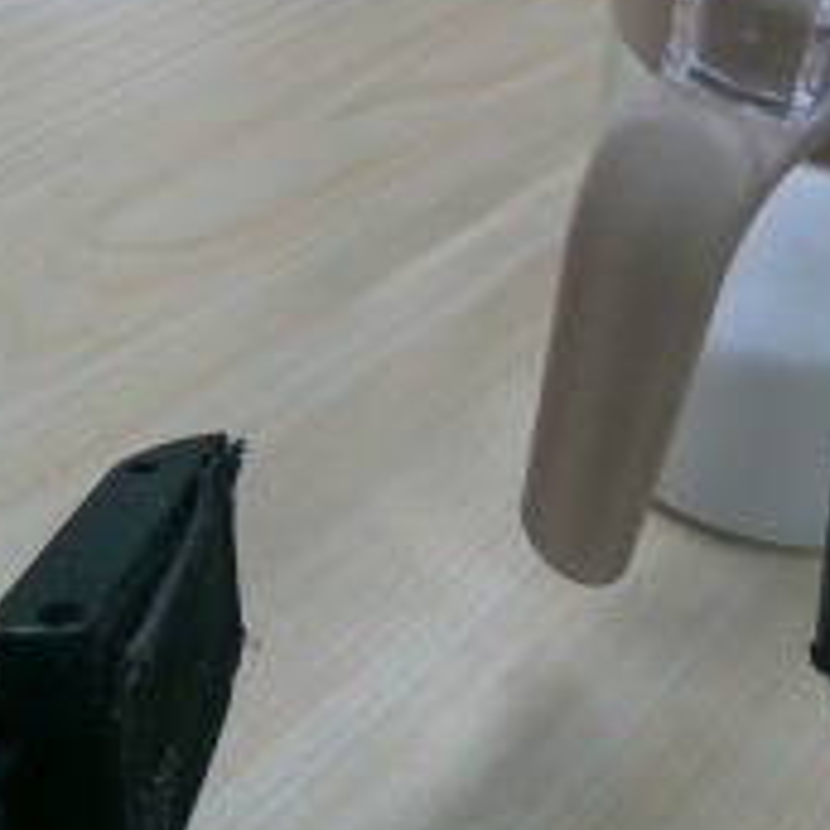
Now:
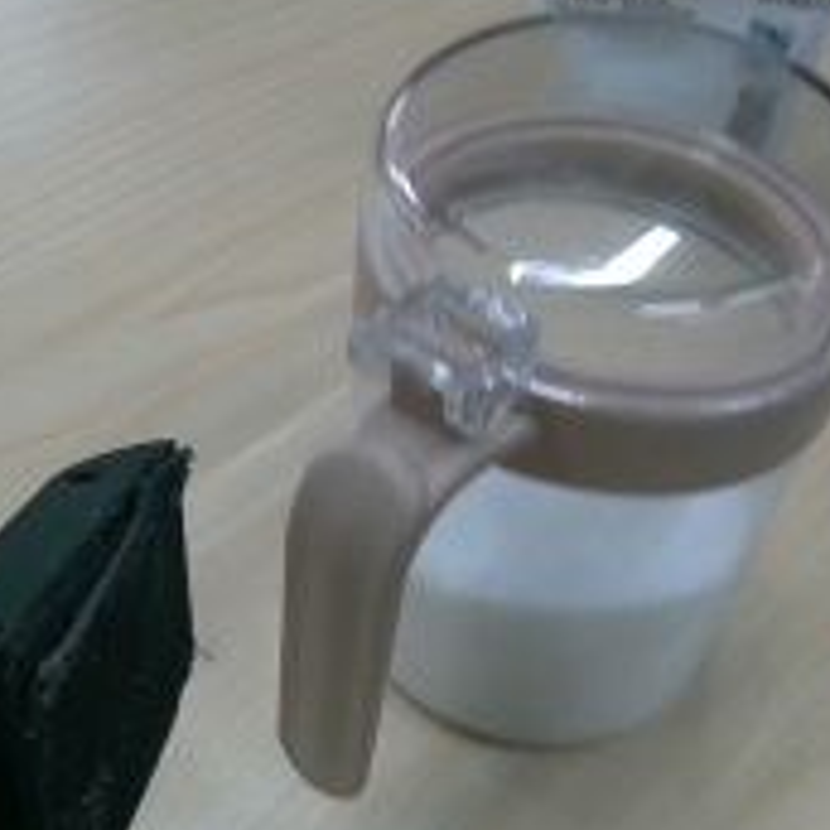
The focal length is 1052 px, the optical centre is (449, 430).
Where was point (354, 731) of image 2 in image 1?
[626, 492]
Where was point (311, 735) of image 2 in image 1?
[570, 502]
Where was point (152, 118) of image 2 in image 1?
out of view
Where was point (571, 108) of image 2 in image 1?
out of view
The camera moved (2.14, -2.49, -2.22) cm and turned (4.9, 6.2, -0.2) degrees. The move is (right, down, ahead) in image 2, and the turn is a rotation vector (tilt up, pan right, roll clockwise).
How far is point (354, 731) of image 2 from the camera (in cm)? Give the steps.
Same point in image 1: (626, 492)
Lens distortion: small
Without the rotation = (626, 492) rotated by (-4.9, -6.2, 0.2) degrees = (511, 582)
Disparity in x = 511 − 354 = 157 px
Pixels from centre = 511 − 449 = 62 px
Depth = (focal length × move right − pixels from centre × move ahead) ÷ disparity = (1052 × 2.14 − 62 × (-2.22)) ÷ 157 = (2251.28 − (-137.64)) ÷ 157 = 2388.92 ÷ 157 = 15.2 cm
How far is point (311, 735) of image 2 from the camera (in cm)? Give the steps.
Same point in image 1: (570, 502)
Lens distortion: small
Without the rotation = (570, 502) rotated by (-4.9, -6.2, 0.2) degrees = (456, 593)
Disparity in x = 456 − 311 = 145 px
Pixels from centre = 456 − 449 = 7 px
Depth = (focal length × move right − pixels from centre × move ahead) ÷ disparity = (1052 × 2.14 − 7 × (-2.22)) ÷ 145 = (2251.28 − (-15.54)) ÷ 145 = 2266.82 ÷ 145 = 15.6 cm
